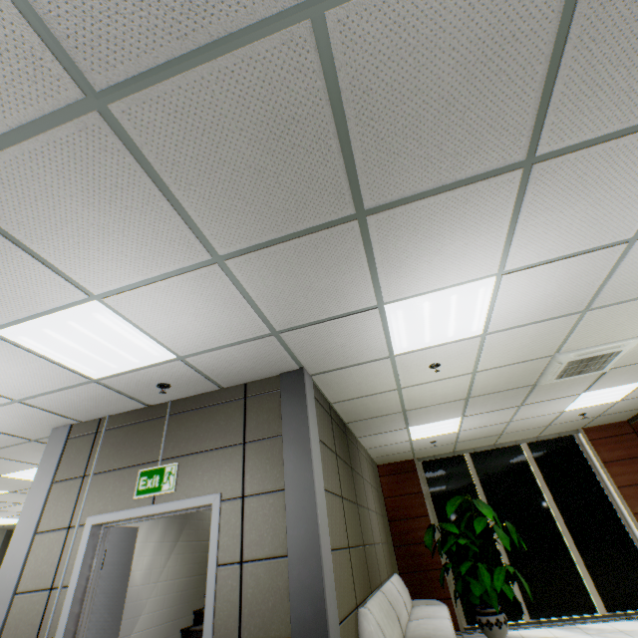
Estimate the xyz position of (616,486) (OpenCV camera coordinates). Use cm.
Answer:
(650, 367, 697)

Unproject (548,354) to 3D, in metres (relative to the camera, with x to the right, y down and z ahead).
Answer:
(2.91, 0.45, 4.04)

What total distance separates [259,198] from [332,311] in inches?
48.6

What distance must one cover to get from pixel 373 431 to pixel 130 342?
4494mm

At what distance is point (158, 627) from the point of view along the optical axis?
4.63 metres

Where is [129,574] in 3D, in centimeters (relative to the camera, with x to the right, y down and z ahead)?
(-208, 279, 349)

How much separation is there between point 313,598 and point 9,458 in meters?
5.29

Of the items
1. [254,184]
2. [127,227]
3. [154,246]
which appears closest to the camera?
[254,184]

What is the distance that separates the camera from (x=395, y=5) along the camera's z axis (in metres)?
1.25

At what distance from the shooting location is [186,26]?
1229mm

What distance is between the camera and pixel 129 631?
4.20 metres

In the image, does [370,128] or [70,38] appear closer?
[70,38]

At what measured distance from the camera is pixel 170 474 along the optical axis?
3.34 metres

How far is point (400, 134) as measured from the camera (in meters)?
1.64

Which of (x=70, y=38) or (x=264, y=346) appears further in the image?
(x=264, y=346)

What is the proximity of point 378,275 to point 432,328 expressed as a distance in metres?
1.09

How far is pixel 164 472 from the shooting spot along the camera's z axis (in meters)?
3.37

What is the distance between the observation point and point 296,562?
103 inches

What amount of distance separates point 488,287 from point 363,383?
1.96 meters

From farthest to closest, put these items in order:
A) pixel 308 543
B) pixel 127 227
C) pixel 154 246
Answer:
pixel 308 543 > pixel 154 246 > pixel 127 227

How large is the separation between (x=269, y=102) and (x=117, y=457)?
399 centimetres

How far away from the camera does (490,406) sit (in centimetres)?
550

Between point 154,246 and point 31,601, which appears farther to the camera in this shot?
point 31,601
